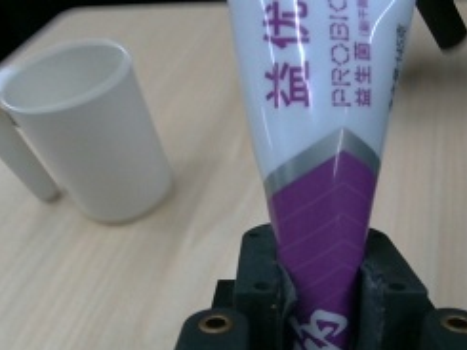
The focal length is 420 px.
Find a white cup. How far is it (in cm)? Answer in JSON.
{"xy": [81, 99], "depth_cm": 21.6}
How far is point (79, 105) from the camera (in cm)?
21.6
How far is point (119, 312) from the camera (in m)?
0.25
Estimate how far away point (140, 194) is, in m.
0.28
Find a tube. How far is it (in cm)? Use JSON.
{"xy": [319, 46], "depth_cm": 7.3}
